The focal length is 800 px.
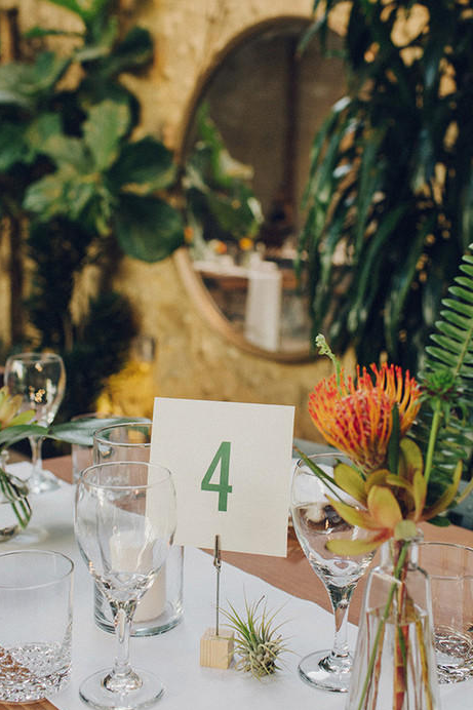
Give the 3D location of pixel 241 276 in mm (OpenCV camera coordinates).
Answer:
(24, -363, 3704)

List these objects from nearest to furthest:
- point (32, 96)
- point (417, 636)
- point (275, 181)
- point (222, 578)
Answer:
point (417, 636), point (222, 578), point (275, 181), point (32, 96)

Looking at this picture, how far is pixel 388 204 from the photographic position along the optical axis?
2.23 metres

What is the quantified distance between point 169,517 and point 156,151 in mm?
3305

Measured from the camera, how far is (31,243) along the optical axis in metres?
4.30

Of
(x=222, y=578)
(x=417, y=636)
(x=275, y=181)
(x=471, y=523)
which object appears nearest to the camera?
(x=417, y=636)

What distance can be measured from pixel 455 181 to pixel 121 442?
4.31 ft

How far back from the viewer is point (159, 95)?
400 cm

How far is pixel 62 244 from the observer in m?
4.39

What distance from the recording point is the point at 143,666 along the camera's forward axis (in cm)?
80

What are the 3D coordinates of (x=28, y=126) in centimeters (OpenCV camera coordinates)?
(-112, -122, 430)

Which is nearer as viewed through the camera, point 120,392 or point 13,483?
point 13,483

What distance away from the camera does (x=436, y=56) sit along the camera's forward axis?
6.46ft

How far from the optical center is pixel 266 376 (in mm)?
3576

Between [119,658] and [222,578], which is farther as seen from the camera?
[222,578]

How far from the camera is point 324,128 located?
7.35 feet

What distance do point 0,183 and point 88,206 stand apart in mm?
1068

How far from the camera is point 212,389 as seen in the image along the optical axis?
3.86 meters

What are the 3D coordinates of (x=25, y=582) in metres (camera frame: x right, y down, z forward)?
(-0.21, 0.23, 0.80)

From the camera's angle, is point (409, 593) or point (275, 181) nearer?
point (409, 593)

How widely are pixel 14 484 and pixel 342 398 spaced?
63 centimetres

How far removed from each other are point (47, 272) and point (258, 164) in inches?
55.5

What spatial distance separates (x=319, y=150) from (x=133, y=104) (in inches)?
80.5
